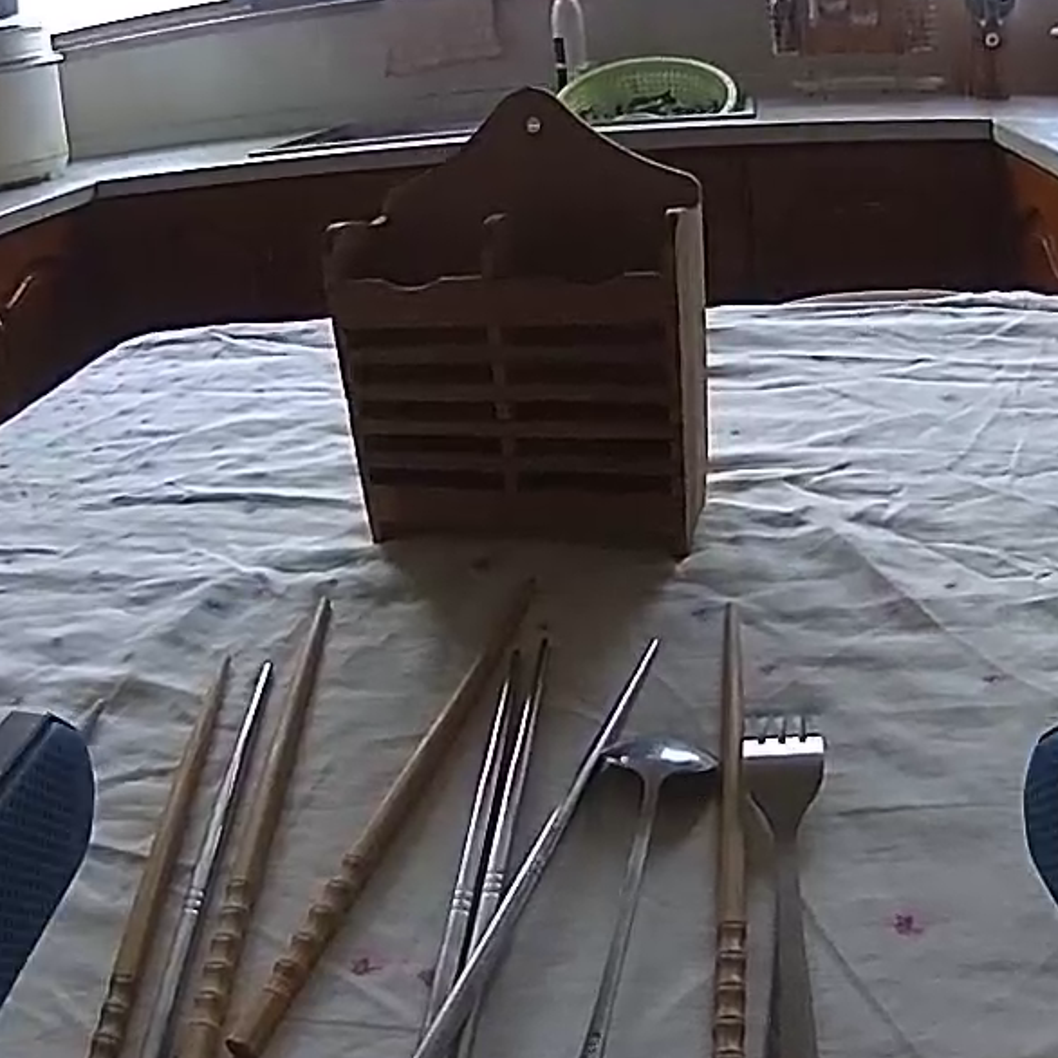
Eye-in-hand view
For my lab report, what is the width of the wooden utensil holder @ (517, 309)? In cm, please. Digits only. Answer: 15.1
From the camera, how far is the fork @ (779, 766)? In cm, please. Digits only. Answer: 29.3
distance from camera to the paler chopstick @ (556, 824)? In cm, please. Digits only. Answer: 29.3
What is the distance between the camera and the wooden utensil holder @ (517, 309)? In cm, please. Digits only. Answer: 43.4
